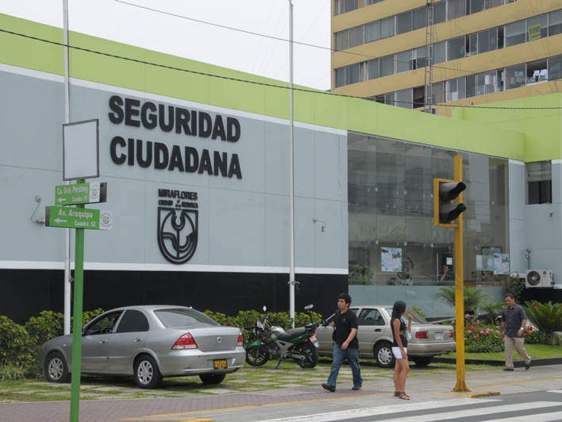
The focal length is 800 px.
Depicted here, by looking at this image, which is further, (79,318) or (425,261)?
(425,261)

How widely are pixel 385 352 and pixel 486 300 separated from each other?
11.3 metres

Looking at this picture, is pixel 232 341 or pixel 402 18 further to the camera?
pixel 402 18

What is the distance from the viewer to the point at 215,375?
51.9 ft

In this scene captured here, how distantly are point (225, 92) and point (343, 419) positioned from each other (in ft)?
45.5

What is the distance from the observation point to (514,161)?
3350 cm

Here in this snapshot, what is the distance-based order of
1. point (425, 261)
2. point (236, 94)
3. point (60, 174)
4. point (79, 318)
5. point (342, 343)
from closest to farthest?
1. point (79, 318)
2. point (342, 343)
3. point (60, 174)
4. point (236, 94)
5. point (425, 261)

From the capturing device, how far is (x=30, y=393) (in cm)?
1453

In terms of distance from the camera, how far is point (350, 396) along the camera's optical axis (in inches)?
551

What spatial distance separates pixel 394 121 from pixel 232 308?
398 inches

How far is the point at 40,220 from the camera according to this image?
18753mm

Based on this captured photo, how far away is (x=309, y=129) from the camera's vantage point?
25.5 meters

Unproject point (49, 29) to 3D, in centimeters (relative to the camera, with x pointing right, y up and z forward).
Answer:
(-564, 443, 1947)

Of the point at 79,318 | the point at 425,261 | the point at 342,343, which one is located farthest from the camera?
the point at 425,261

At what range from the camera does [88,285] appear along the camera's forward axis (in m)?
19.6

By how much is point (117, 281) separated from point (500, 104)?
71.3 feet

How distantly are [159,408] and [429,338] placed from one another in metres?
9.04

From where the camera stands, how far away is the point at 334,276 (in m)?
25.8

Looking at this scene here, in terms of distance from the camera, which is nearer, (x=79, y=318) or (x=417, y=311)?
(x=79, y=318)

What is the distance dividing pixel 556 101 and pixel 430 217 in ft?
26.9

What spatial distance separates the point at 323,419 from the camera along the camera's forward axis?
11.2 m

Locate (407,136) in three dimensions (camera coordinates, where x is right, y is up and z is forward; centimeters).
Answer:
(465, 274, 2925)

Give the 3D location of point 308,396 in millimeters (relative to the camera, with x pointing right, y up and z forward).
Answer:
(478, -3242, 13919)
